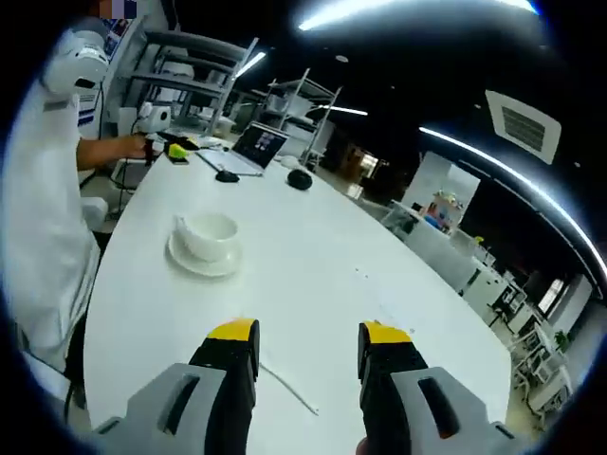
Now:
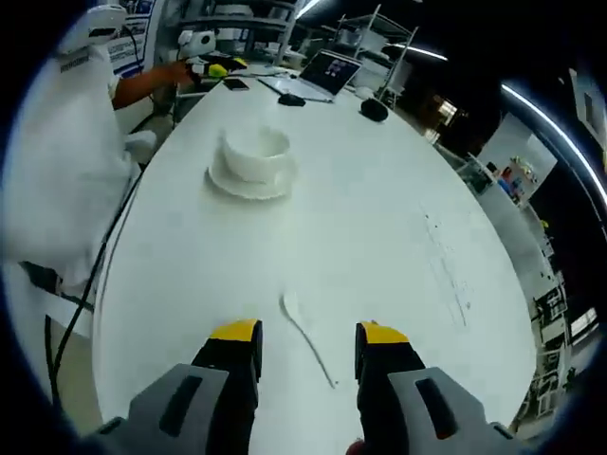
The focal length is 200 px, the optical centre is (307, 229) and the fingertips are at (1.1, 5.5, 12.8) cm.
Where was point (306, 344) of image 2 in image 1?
[280, 383]
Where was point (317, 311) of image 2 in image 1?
[283, 358]
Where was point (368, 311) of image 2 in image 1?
[326, 355]
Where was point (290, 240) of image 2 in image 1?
[247, 307]
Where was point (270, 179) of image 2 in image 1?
[223, 258]
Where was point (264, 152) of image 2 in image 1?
[217, 235]
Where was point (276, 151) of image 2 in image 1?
[227, 234]
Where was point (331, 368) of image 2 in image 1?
[309, 399]
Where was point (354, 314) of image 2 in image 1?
[317, 358]
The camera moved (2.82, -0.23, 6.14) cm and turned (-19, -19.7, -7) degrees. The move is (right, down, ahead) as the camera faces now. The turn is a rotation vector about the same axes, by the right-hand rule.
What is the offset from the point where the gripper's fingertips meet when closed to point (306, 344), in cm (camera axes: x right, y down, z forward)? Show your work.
In image 1: (280, 383)
Lens distortion: too large to triangulate
Depth ≈ 19.5 cm
Right of the camera ≈ 0.0 cm
Down from the camera ≈ 12.7 cm
From the fingertips = (right, down, depth) - fingertips = (0.0, 12.7, 19.5) - (1.1, 5.5, 12.8) = (-1.1, 7.2, 6.7) cm
Would the fingertips close on that exact spot? no
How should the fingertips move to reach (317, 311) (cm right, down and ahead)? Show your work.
In image 1: (283, 358)
Lens distortion: too large to triangulate
Depth ≈ 22.2 cm
Right of the camera ≈ 1.2 cm
Down from the camera ≈ 9.6 cm
From the fingertips = (right, down, depth) - fingertips = (1.2, 9.6, 22.2) - (1.1, 5.5, 12.8) = (0.1, 4.1, 9.4) cm
Would the fingertips close on that exact spot? no
